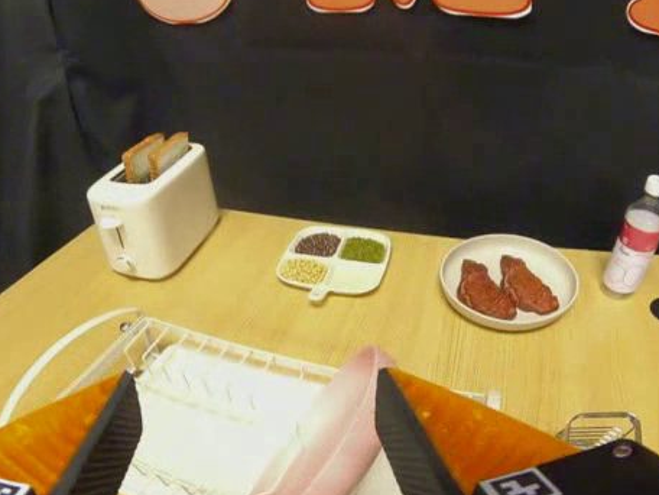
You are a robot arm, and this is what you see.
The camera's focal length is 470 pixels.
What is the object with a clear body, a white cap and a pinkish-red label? A plastic bottle
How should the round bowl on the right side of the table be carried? Keep it level and hold it steadily by the rim so that nothing slides out.
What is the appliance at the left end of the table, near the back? A white toaster
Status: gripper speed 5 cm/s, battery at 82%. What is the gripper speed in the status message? 5 cm/s
Given the pale wooden table seen at 617,369 and pixel 256,212, return the one farther from the camera. pixel 256,212
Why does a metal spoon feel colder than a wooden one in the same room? Metal conducts heat away from your hand faster than wood does.
